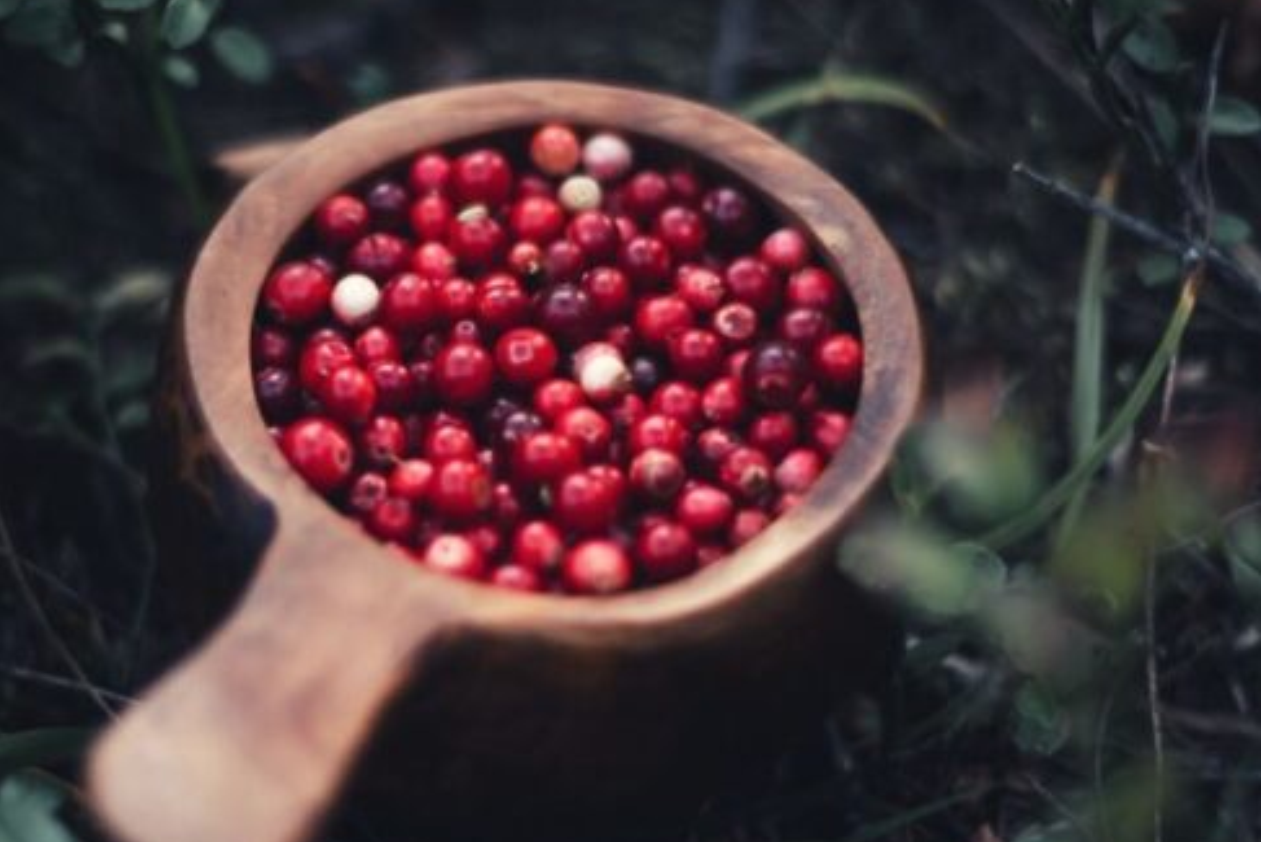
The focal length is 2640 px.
Q1. I want to know how far the wooden cup at (454, 641) is from the camera.
A1. About 32.0 cm.

Q2. How wide is the berry pile at (557, 364) where the fingers would close on it?
A2. About 8.4 cm.

Q3. Tell me if the wooden cup at (454, 641) is wider than 4 cm. (yes/no)
A3. Yes.

Q4. Set the gripper width for the green leaf at (842, 94): how wide is it?
A4. About 0.5 cm.

